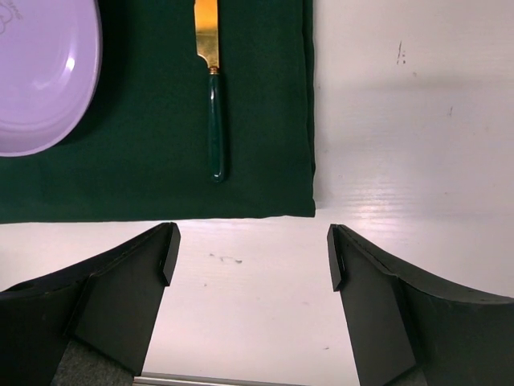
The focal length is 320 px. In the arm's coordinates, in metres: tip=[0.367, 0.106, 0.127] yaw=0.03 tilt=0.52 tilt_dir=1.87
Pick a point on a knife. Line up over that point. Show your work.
Knife: pixel (214, 121)
Where the gripper would land: (277, 168)
Error right in the image ≈ -0.047 m
Error up in the image ≈ 0.034 m
Image right, in the arm's axes = (cos(yaw), sin(yaw)) = (cos(0.03), sin(0.03)) = (1.000, 0.030)
Image up, in the arm's axes = (-sin(yaw), cos(yaw)) = (-0.030, 1.000)
Move = error right · image right + error up · image up = -0.047 · (1.000, 0.030) + 0.034 · (-0.030, 1.000) = (-0.048, 0.033) m
Goal = tip + move = (0.367, 0.106) + (-0.048, 0.033) = (0.319, 0.139) m
Length of the move = √((-0.048)² + 0.033²) = 0.058 m
Lined up before moving (within 0.02 m)? 0.058 ≥ 0.02, so no
